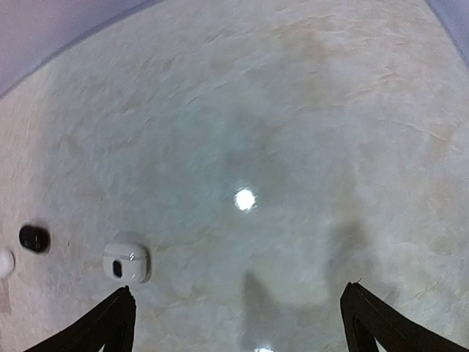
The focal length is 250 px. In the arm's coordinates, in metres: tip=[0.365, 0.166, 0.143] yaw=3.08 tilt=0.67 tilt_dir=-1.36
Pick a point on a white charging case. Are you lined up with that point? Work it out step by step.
White charging case: pixel (126, 260)
Where the gripper would land if lowered vertically: (268, 260)
Offset right in the picture ≈ -0.138 m
Offset up in the picture ≈ -0.004 m
Picture right, in the arm's axes = (cos(yaw), sin(yaw)) = (cos(3.08), sin(3.08)) = (-0.998, 0.062)
Picture up, in the arm's axes = (-sin(yaw), cos(yaw)) = (-0.062, -0.998)
Move = offset right × picture right + offset up × picture up = -0.138 × (-0.998, 0.062) + (-0.004) × (-0.062, -0.998) = (0.138, -0.005) m
Goal = tip + move = (0.365, 0.166) + (0.138, -0.005) = (0.503, 0.161) m
Distance to move = √(0.138² + (-0.005)²) = 0.138 m
Lined up (within 0.02 m)? 0.138 ≥ 0.02, so no
